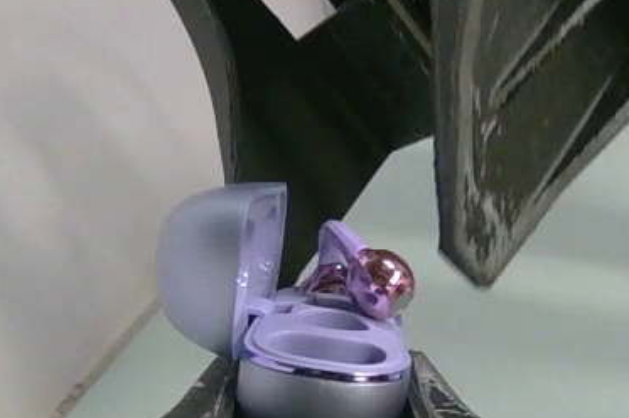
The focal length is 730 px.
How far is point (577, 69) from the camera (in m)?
0.159
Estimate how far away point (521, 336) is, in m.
0.586
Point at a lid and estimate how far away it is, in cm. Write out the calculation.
Pixel: (220, 238)
Endpoints: (207, 348), (227, 186)
Size in the image = sqrt((227 - 207)^2 + (348 - 186)^2) = 163 px
True size: about 2.9 cm
Distance = focal length * true size / size in the image = 730 * 2.9 / 163 = 13.0 cm
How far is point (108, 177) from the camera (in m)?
0.691
